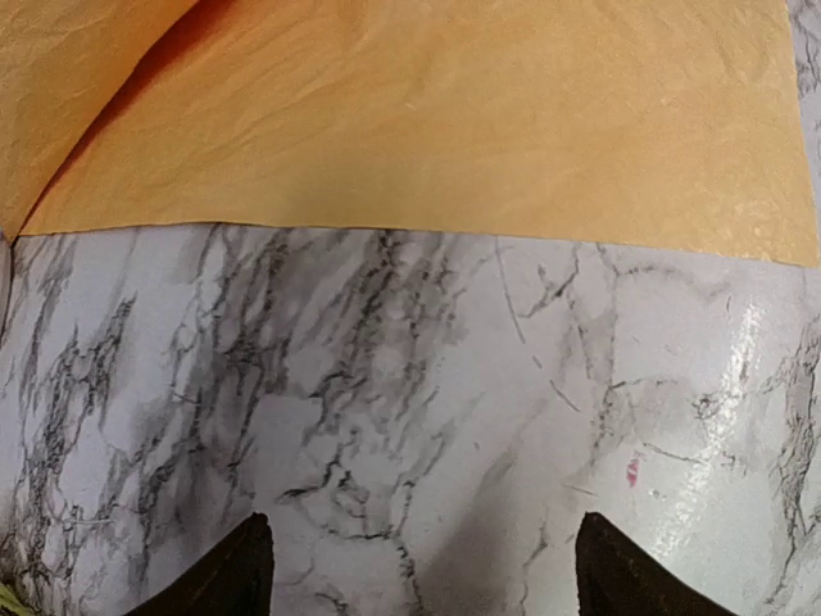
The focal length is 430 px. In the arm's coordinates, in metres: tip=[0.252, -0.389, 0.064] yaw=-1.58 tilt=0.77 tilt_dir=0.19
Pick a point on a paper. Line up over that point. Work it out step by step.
Paper: pixel (603, 121)
Spot straight below the gripper: (448, 517)
Error right in the image ≈ 0.075 m
Error up in the image ≈ 0.150 m
Image right, in the arm's axes = (cos(yaw), sin(yaw)) = (cos(-1.58), sin(-1.58)) = (-0.009, -1.000)
Image up, in the arm's axes = (-sin(yaw), cos(yaw)) = (1.000, -0.009)
Move = error right × image right + error up × image up = 0.075 × (-0.009, -1.000) + 0.150 × (1.000, -0.009) = (0.149, -0.076) m
New position = tip + move = (0.252, -0.389) + (0.149, -0.076) = (0.401, -0.465) m
Length of the move = √(0.149² + (-0.076)²) = 0.167 m
Already lined up (within 0.02 m)? 0.167 ≥ 0.02, so no
